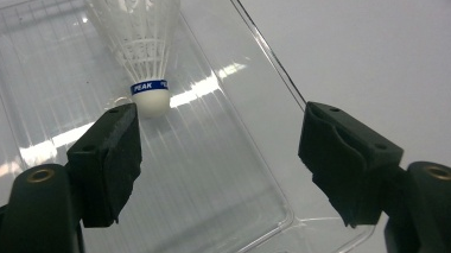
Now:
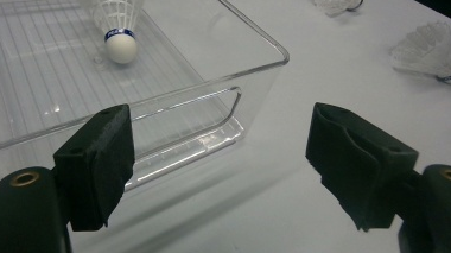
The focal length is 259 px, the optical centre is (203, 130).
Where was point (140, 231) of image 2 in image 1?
out of view
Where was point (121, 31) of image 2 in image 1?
[150, 86]
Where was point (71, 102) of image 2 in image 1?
hidden
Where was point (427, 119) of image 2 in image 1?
out of view
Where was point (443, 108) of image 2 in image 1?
out of view
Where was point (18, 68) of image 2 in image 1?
[36, 123]
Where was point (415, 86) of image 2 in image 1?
out of view
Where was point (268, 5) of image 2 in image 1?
out of view
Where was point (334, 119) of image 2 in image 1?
on the gripper
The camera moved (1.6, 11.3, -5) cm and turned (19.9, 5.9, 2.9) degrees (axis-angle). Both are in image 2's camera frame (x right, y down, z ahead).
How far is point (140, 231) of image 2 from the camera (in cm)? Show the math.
In image 1: out of view, so can't triangulate
Depth by eye ~ 14.9 cm
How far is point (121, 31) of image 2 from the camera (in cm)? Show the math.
In image 1: (150, 86)
Lens distortion: small
Corrected for the turn = (150, 86) rotated by (-19.9, -5.9, -2.9) degrees = (121, 181)
Parallax in y = 181 - 31 = 150 px
Pixels from centre = 181 - 130 = 51 px
Depth = (focal length * move down - pixels from centre * move ahead) / parallax = (259 * 11.3 - 51 * (-5)) / 150 = (2926.7 - (-255)) / 150 = 3181.7 / 150 = 21.2 cm
